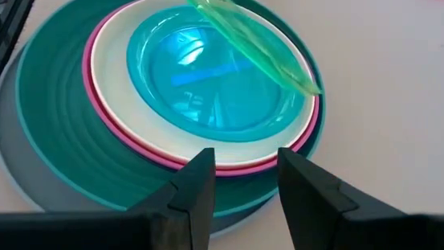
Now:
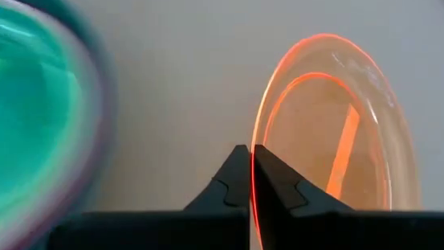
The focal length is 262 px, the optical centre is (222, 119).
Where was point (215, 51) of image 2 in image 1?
[356, 61]
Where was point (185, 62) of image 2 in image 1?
[338, 65]
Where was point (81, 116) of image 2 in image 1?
[314, 82]
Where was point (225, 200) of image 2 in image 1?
on the gripper
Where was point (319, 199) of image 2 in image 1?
on the gripper
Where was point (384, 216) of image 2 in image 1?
on the gripper
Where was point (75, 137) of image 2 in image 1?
[315, 93]
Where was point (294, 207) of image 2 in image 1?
on the gripper
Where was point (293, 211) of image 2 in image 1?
on the gripper
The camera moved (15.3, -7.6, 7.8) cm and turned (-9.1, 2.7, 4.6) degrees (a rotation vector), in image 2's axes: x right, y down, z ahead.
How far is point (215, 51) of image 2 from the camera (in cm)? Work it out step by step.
In image 1: (356, 61)
Lens distortion: small
Without the rotation = (356, 61) rotated by (9.1, -2.7, -4.6) degrees = (340, 7)
Shift in x = 340 - 215 = 125 px
Pixels from centre = 340 - 222 = 118 px
Depth = (focal length * move right - pixels from centre * move ahead) / shift = (262 * 15.3 - 118 * 7.8) / 125 = (4008.6 - 920.4) / 125 = 3088.2 / 125 = 24.7 cm
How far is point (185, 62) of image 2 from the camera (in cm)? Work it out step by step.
In image 1: (338, 65)
Lens distortion: small
Without the rotation = (338, 65) rotated by (9.1, -2.7, -4.6) degrees = (322, 12)
Shift in x = 322 - 185 = 137 px
Pixels from centre = 322 - 222 = 100 px
Depth = (focal length * move right - pixels from centre * move ahead) / shift = (262 * 15.3 - 100 * 7.8) / 137 = (4008.6 - 780) / 137 = 3228.6 / 137 = 23.6 cm
